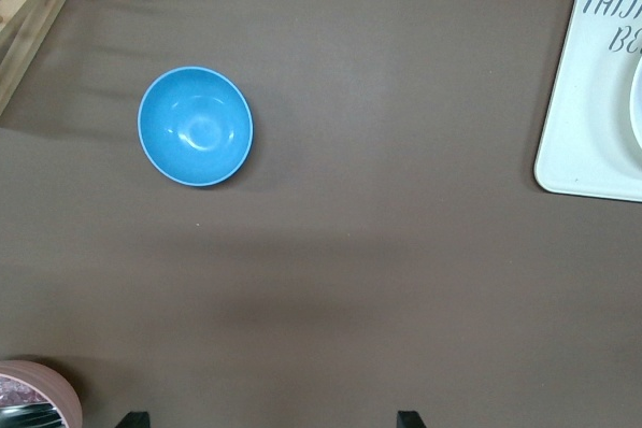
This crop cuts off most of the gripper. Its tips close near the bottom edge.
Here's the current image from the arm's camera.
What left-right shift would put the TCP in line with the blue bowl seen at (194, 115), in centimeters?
left by 12.3
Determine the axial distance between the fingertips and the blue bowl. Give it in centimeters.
37.0
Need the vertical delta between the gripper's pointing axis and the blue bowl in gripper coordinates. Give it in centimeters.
up by 21.3
